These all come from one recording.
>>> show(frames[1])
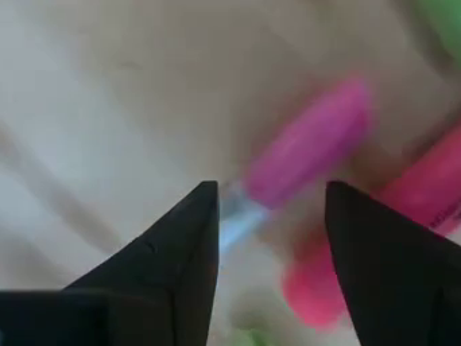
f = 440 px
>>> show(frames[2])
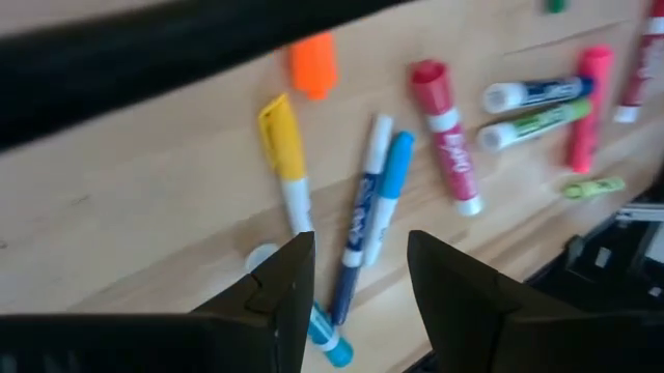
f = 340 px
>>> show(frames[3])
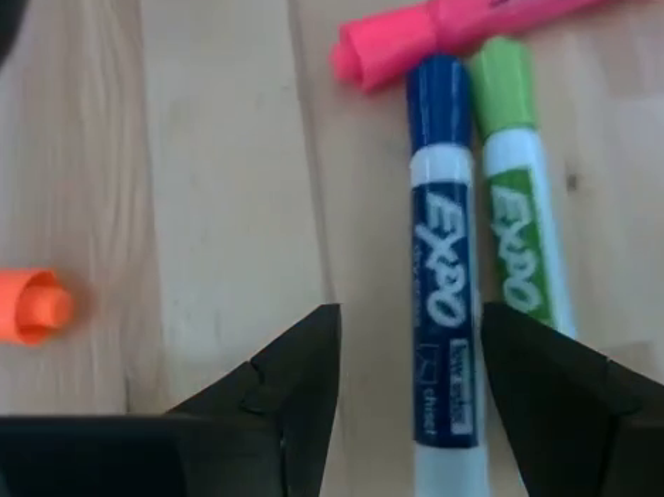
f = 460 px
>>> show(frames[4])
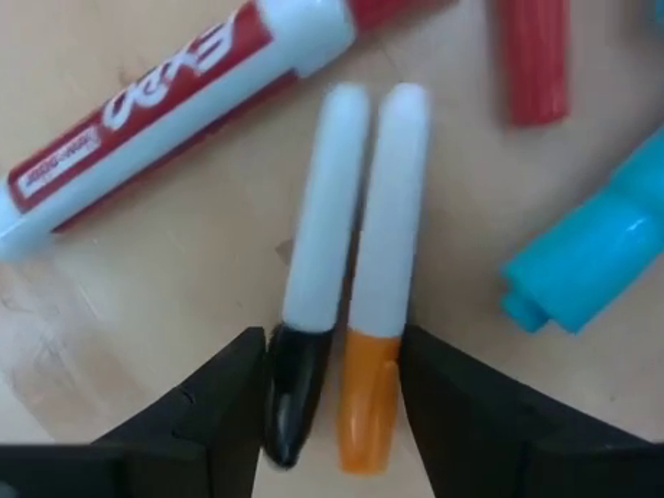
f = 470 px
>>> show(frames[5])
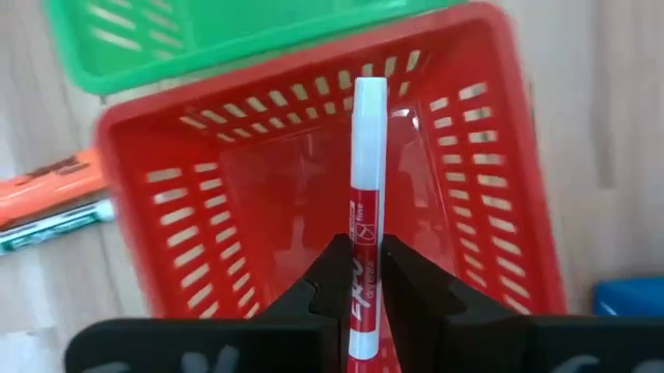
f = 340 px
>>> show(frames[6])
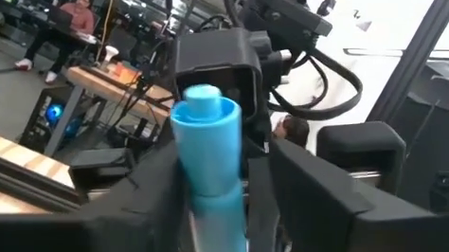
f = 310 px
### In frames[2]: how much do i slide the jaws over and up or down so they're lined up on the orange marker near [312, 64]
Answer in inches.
left 0.7, up 2.2

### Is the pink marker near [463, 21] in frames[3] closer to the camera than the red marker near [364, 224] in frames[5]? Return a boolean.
false

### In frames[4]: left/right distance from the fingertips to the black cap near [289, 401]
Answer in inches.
left 0.4

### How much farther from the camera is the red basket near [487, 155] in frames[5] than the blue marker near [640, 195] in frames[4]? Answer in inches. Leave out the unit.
1.0

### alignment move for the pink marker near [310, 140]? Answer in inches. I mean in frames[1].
right 0.4, up 0.5

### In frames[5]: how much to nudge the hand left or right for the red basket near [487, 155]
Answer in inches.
right 1.5

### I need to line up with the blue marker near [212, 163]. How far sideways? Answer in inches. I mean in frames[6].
left 0.3

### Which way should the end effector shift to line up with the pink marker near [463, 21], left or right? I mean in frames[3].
right

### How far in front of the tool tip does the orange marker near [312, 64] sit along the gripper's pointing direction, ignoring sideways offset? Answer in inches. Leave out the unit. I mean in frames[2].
1.7

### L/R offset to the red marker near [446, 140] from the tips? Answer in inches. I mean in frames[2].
right 2.1

